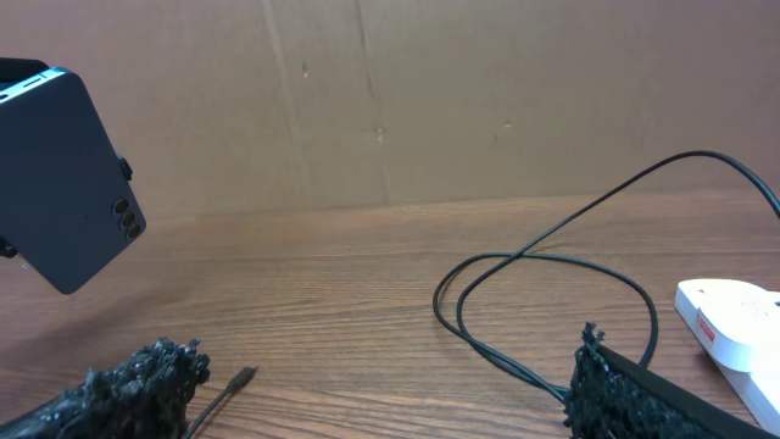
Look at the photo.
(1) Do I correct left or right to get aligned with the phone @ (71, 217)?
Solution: Left.
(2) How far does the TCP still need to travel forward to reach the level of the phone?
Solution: 16 centimeters.
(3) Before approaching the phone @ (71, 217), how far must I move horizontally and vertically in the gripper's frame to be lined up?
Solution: Left by 20 centimeters, then down by 3 centimeters.
